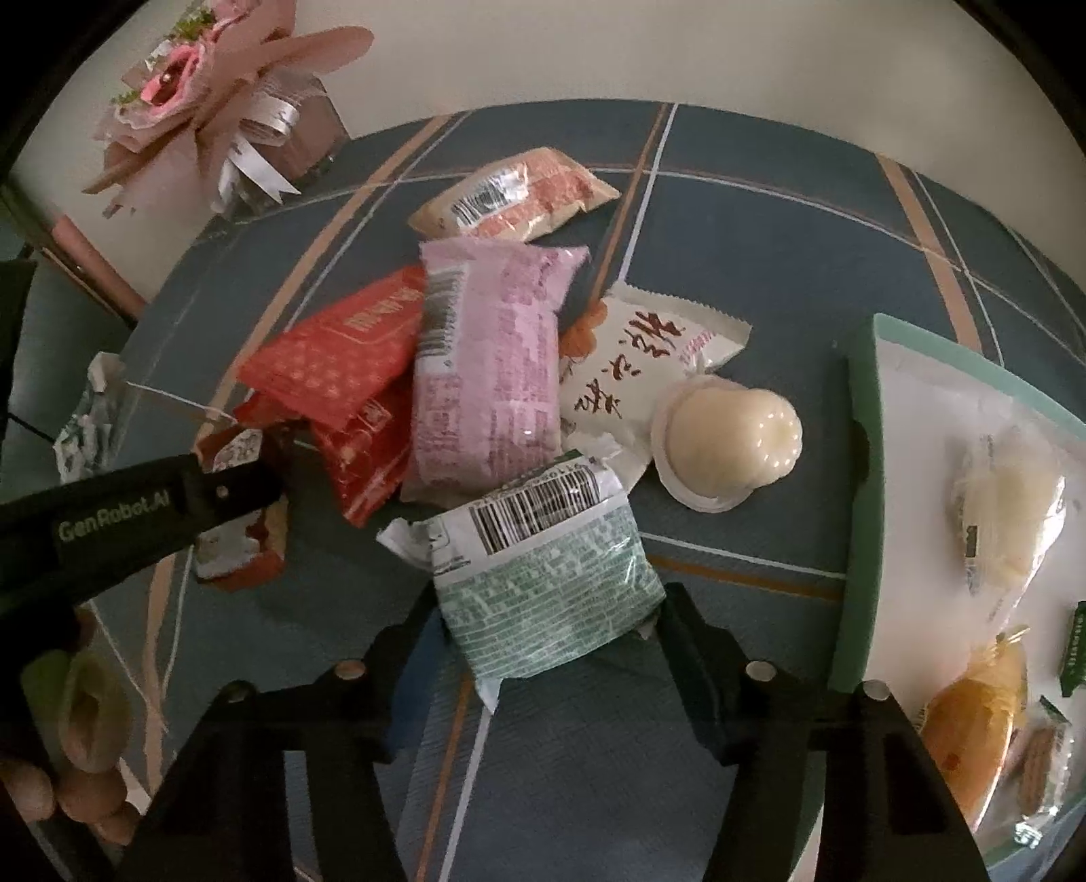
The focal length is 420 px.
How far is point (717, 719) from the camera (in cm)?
6.4
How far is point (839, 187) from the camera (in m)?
0.18
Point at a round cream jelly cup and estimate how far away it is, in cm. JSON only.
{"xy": [730, 441], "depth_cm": 10.7}
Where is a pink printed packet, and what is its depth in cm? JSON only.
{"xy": [489, 366], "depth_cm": 12.2}
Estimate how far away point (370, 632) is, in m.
0.14
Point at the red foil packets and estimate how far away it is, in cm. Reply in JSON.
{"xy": [326, 359], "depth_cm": 12.5}
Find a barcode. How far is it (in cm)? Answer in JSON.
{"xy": [536, 510], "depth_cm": 10.2}
